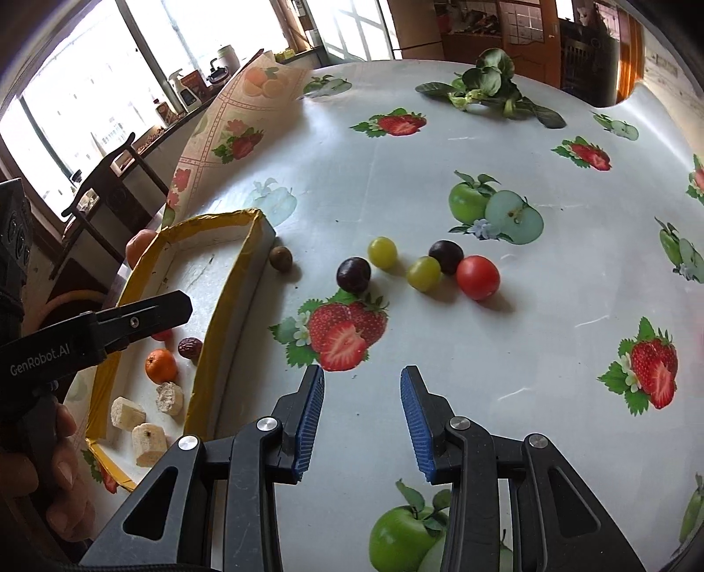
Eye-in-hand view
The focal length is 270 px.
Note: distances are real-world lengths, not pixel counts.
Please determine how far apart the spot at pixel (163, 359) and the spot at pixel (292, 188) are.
0.232 metres
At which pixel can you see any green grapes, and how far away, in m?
(423, 273), 0.186 metres
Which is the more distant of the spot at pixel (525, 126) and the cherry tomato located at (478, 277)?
the spot at pixel (525, 126)
